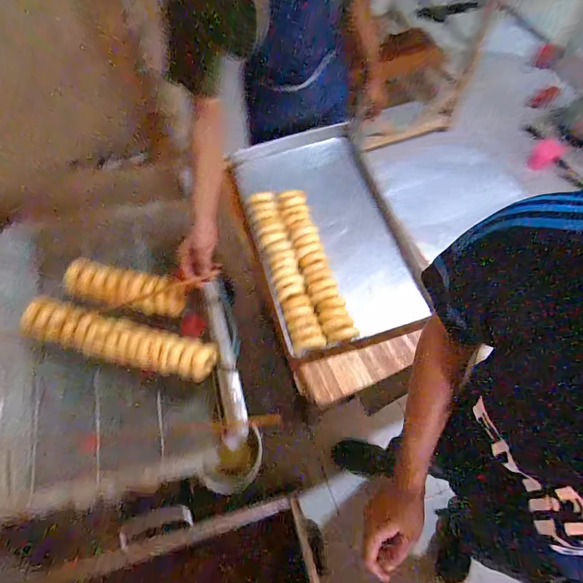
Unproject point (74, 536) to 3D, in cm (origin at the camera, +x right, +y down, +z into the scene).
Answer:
(-37.9, 42.8, 62.3)

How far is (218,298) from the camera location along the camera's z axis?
83.4 cm

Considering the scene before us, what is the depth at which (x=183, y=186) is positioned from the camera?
109.2 cm

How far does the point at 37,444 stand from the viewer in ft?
2.555

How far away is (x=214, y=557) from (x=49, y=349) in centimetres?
59.0

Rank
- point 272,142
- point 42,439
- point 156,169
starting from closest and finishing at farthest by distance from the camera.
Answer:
point 42,439
point 156,169
point 272,142

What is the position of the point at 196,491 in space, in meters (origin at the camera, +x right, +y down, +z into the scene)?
(-0.181, 0.380, 0.678)

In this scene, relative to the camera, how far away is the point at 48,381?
832 millimetres

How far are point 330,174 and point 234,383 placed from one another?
76.4 centimetres

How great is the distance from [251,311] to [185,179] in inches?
20.27

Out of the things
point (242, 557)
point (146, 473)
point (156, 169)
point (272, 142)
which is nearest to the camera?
point (242, 557)

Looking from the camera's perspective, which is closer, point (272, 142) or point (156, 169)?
point (156, 169)

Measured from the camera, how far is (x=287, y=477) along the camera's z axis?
698mm

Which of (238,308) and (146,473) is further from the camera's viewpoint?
(238,308)

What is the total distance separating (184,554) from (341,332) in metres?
0.506

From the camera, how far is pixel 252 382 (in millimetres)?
770

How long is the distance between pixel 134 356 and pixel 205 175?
61.2 cm

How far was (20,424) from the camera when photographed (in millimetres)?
776

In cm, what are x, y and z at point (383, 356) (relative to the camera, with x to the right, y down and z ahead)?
(21.3, 15.1, 82.4)

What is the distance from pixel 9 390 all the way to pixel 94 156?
588 mm

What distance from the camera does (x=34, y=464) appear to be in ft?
2.497

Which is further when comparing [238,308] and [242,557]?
[238,308]

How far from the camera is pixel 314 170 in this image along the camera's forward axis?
3.887ft
